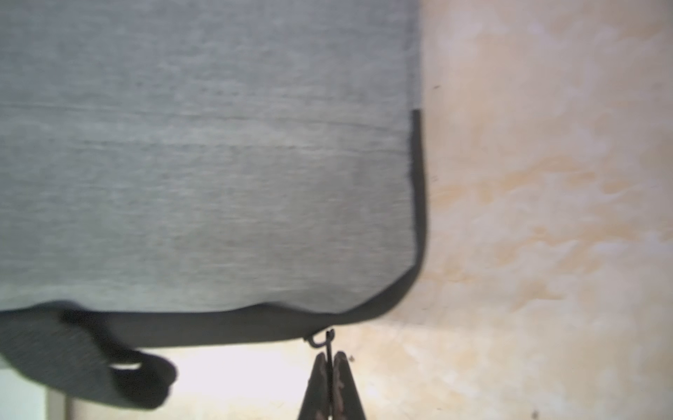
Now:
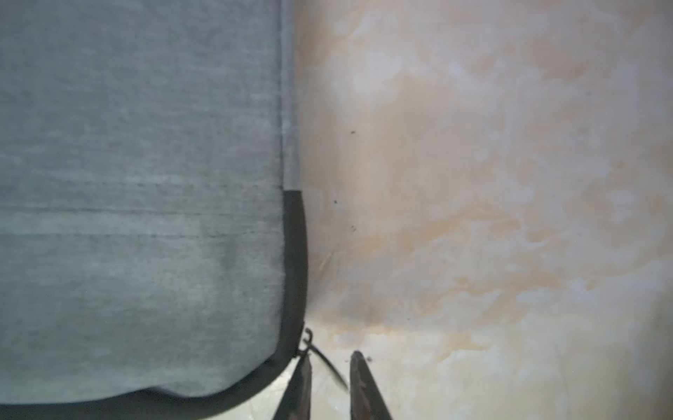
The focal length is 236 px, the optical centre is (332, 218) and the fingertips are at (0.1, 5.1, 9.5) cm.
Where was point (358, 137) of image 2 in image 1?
[442, 91]
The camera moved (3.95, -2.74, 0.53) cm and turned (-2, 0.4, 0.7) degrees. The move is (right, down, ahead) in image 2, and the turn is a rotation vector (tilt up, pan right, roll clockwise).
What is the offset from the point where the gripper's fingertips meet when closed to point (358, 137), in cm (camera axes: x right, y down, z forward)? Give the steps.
In image 1: (442, 91)
Lens distortion: small
Without the rotation = (442, 91) rotated by (2, -0.4, -0.7) degrees = (441, 79)
Disparity in x = 441 - 358 = 83 px
Pixels from centre = 441 - 332 = 109 px
Depth = (focal length * move right - pixels from centre * move ahead) / disparity = (236 * 3.95 - 109 * 0.53) / 83 = (932.2 - 57.77) / 83 = 874.43 / 83 = 10.5 cm
Right of the camera: about 1.2 cm
Down from the camera: about -3.4 cm
Offset = (right, down, depth) - fingertips = (1.2, -3.4, 10.5) - (0.1, 5.1, 9.5) = (1.1, -8.5, 1.0) cm
Between the fingers? no
